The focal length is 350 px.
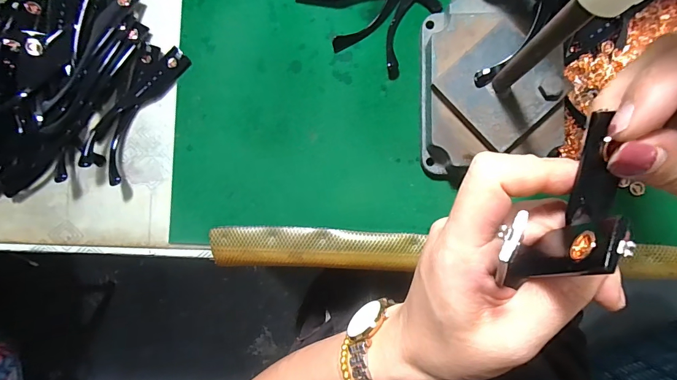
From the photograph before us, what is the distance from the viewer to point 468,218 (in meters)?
0.14

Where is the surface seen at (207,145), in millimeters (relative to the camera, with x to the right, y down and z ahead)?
(-123, -42, 336)

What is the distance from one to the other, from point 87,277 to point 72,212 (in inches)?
38.05

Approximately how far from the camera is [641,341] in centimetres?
108.8

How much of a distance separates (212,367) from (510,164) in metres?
1.33

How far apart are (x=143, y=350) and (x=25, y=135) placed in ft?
3.77

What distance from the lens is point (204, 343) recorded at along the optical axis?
1229 millimetres

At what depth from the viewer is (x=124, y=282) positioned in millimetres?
1210

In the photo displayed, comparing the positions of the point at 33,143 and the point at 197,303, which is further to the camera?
the point at 197,303

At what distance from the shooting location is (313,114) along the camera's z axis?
33.3 cm

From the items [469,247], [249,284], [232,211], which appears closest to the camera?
[469,247]

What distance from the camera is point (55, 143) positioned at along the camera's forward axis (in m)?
0.34

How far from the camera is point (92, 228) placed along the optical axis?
344 millimetres

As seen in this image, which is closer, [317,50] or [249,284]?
[317,50]

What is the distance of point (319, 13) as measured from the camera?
0.34m

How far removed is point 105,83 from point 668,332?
152.5cm

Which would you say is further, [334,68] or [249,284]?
[249,284]

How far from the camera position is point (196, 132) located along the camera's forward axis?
0.34m

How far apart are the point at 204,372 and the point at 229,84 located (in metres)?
1.20

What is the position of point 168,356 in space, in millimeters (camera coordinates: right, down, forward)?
(-599, 588, 1257)

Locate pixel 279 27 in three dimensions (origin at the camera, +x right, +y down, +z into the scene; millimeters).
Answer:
(-56, -155, 339)

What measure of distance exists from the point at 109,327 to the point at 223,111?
118.7 cm

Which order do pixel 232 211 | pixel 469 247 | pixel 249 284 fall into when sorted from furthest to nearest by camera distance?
pixel 249 284, pixel 232 211, pixel 469 247
